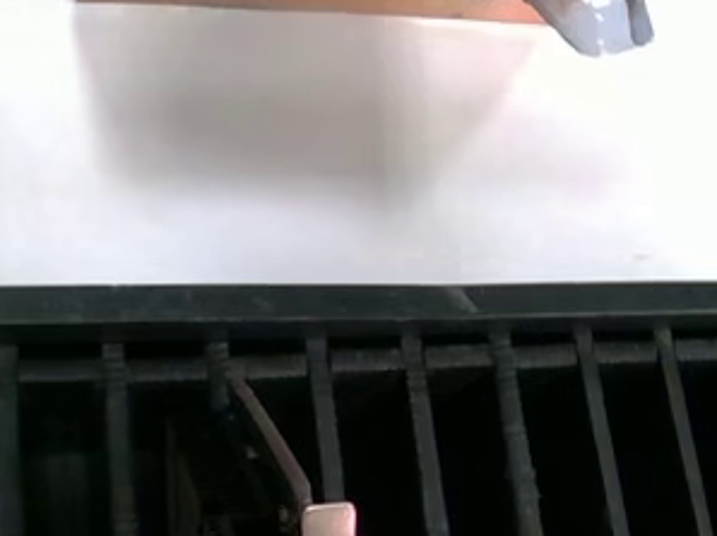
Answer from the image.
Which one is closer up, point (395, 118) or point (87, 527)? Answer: point (87, 527)
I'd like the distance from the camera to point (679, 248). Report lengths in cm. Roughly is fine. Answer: 60
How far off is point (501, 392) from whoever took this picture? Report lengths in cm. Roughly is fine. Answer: 39
